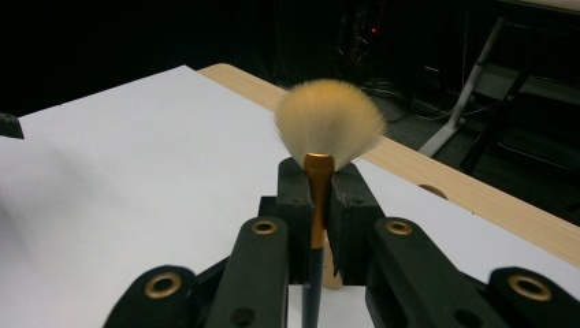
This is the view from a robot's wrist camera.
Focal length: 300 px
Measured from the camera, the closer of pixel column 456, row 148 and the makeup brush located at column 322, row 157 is the makeup brush located at column 322, row 157.
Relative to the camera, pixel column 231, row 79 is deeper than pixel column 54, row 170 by 251 mm.
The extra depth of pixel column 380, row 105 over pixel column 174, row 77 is 1217 mm.
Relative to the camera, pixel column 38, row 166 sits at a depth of 392 mm.
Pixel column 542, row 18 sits 732 mm from the camera.
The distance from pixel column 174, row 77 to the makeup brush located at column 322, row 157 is 588 mm.
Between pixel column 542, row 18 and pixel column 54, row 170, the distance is 1062 mm.
